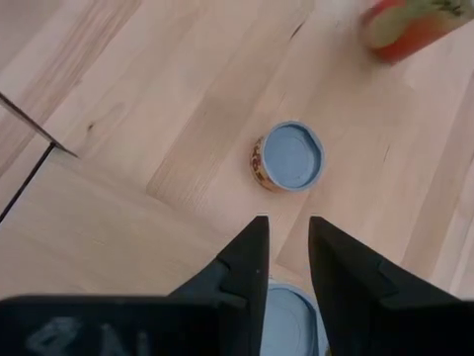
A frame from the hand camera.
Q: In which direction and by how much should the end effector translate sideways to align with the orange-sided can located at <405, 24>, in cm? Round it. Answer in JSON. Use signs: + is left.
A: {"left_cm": -14}
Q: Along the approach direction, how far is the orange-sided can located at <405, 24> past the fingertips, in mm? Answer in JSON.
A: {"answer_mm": 265}
